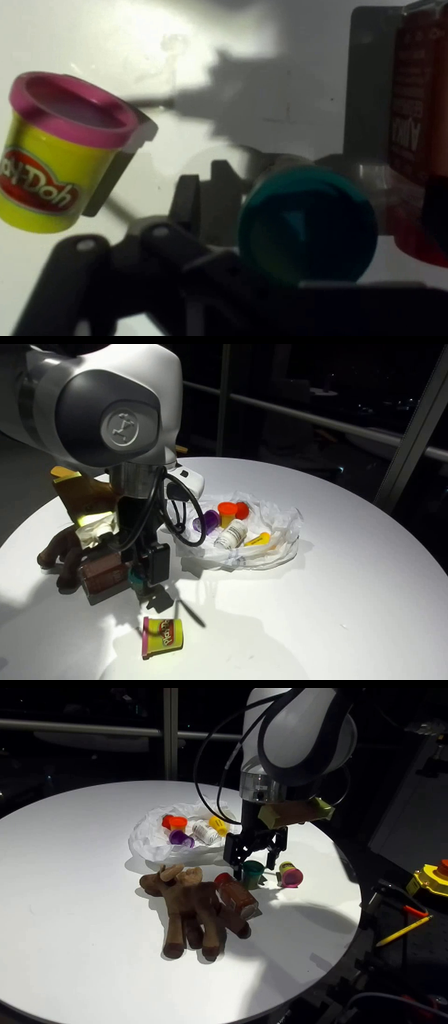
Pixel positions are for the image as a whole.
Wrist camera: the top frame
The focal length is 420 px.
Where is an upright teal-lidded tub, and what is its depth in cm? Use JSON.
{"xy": [307, 221], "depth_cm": 15.6}
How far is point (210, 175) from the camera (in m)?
0.206
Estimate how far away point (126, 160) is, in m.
0.205
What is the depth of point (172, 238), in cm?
11.2
